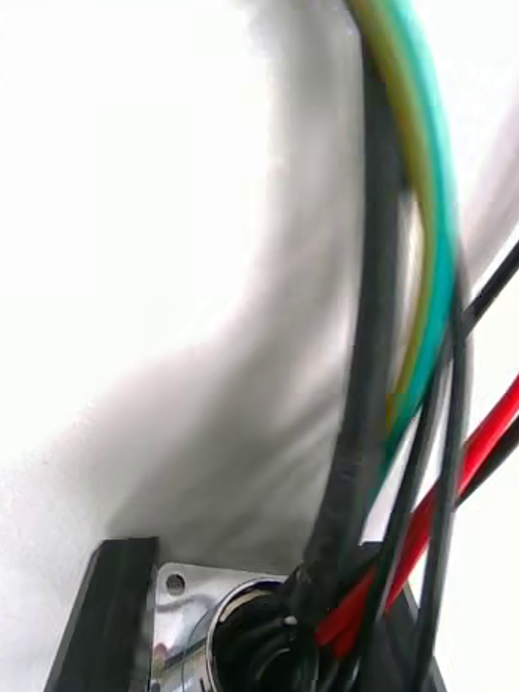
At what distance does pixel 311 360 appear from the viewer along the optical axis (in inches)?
3.33

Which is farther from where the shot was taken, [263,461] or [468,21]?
[263,461]

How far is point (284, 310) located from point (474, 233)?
28 mm

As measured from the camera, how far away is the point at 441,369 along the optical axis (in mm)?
78

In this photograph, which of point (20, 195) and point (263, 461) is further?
point (263, 461)

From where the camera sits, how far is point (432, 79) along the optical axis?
6.9 cm

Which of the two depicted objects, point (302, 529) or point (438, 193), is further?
point (302, 529)

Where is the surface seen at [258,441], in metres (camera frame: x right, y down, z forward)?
(0.000, 0.014, 0.090)

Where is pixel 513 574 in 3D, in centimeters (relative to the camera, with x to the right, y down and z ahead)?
(4.7, 4.2, 11.1)

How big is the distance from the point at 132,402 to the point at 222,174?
34 mm

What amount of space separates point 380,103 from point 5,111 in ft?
0.143

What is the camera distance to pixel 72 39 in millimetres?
61

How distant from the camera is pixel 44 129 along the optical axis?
6.5 centimetres

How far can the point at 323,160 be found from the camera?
2.83 inches

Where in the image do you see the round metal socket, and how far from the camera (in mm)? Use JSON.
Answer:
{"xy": [216, 677], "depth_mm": 84}

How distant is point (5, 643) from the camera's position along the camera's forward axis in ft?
0.337

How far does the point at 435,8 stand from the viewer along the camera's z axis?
0.065 metres

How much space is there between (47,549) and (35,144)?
0.062 meters
